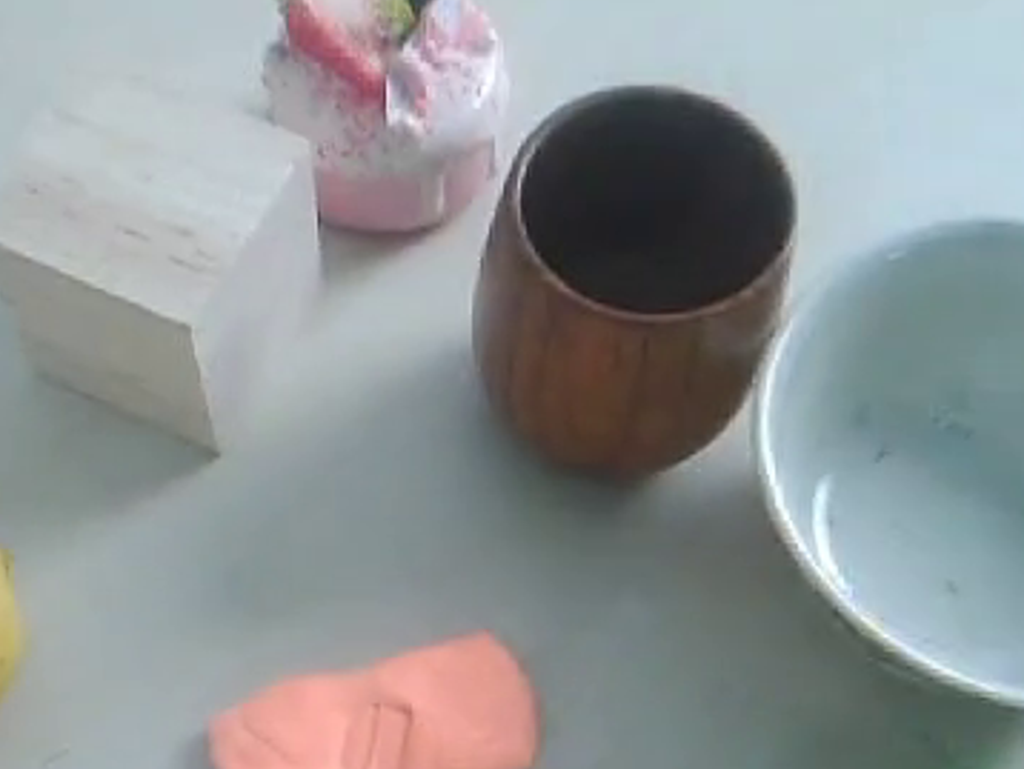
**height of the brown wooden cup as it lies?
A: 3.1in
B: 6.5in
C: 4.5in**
A: 3.1in

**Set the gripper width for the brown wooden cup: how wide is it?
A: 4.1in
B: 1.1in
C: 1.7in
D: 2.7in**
D: 2.7in

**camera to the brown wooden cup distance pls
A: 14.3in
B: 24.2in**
A: 14.3in

